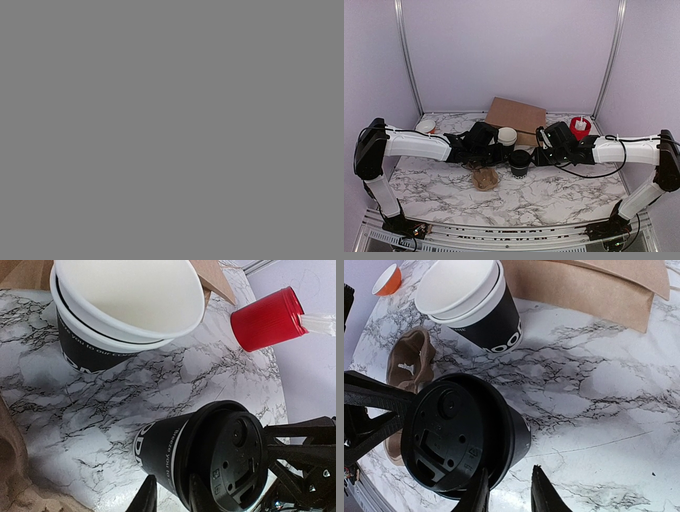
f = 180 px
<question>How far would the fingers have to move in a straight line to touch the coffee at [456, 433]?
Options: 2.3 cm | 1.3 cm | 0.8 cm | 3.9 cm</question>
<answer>3.9 cm</answer>
